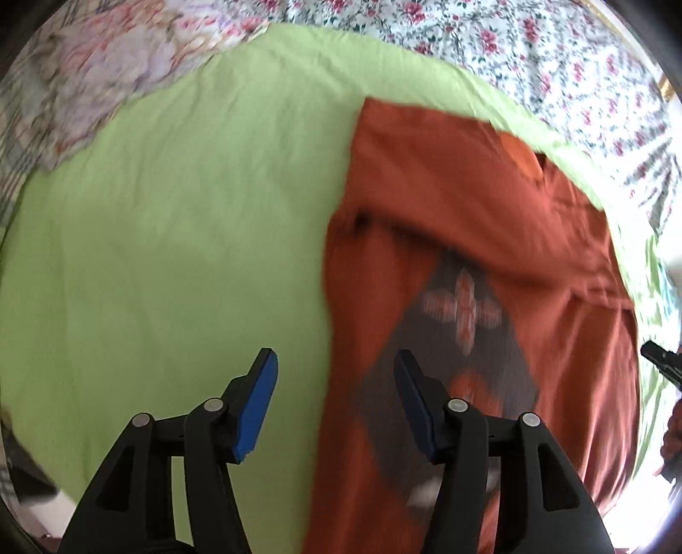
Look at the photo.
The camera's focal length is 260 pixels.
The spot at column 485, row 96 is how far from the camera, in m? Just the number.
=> 0.332
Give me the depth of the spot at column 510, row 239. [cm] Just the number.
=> 21.3
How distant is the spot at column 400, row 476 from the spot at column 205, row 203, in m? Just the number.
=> 0.249
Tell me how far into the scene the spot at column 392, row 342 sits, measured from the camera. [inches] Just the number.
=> 6.6
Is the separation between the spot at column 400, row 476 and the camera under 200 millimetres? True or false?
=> True
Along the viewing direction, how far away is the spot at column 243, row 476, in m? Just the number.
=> 0.121
